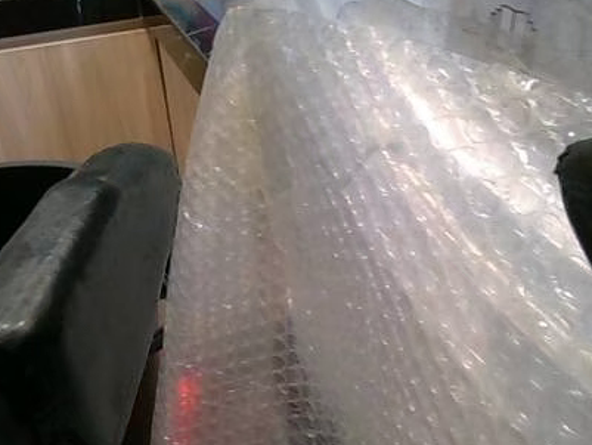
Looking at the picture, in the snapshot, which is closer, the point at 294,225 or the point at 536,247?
the point at 536,247

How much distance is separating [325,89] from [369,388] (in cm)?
9.9

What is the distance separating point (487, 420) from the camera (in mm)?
131

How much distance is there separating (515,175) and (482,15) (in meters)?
0.05

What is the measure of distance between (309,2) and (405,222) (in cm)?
9.7

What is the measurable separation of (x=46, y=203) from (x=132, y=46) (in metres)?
1.25

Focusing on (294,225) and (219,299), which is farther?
(219,299)

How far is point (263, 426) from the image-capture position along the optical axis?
0.29m

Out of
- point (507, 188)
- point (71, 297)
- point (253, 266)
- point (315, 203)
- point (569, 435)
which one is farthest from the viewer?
point (253, 266)

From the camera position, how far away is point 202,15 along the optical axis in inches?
37.03

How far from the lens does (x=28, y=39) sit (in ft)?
3.61

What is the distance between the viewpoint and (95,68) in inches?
48.10

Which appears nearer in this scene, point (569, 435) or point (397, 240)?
point (569, 435)

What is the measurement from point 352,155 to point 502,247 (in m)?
0.07

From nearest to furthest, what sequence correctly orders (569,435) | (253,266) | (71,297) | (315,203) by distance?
1. (71,297)
2. (569,435)
3. (315,203)
4. (253,266)

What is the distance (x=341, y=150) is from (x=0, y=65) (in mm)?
1126

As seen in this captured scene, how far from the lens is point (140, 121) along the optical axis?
4.321 feet

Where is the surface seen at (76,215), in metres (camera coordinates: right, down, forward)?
(-0.025, -0.001, 0.068)

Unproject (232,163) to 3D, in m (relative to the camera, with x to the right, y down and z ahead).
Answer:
(-0.031, -0.029, 0.284)

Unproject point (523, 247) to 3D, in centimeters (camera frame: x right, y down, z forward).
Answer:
(4.9, 0.5, 12.8)

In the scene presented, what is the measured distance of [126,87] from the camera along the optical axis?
1.27 meters

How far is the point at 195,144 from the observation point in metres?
0.31

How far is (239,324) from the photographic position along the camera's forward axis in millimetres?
297
